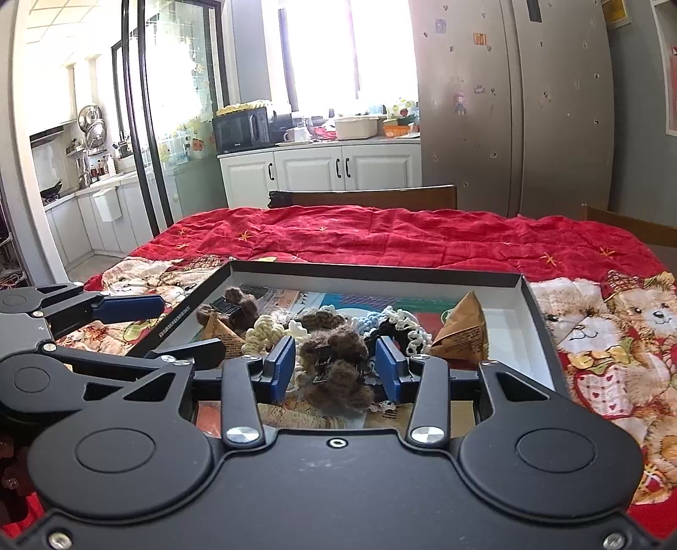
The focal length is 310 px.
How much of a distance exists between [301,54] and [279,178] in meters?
1.017

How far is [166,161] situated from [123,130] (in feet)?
6.283

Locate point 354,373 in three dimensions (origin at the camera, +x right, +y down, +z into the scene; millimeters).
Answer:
(11, 64, 180)

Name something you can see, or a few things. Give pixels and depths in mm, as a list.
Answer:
- shallow black box (537, 305): 222 mm
- brown fuzzy hair clip (334, 364): 184 mm

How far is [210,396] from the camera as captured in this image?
0.271 ft

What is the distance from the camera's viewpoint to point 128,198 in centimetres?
221.3

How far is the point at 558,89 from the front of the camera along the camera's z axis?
2.928 ft

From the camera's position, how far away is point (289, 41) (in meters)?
1.901

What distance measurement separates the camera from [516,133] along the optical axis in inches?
41.59

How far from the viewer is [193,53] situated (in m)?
1.740

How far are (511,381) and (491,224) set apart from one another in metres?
0.442

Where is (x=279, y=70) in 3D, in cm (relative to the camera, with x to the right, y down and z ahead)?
(-43.0, -145.8, 198.4)

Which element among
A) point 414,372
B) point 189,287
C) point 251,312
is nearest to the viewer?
point 414,372

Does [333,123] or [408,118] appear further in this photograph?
[333,123]

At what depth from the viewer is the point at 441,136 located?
1181mm

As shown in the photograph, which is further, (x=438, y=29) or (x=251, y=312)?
(x=438, y=29)

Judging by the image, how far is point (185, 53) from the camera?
5.529ft

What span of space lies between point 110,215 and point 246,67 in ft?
5.699
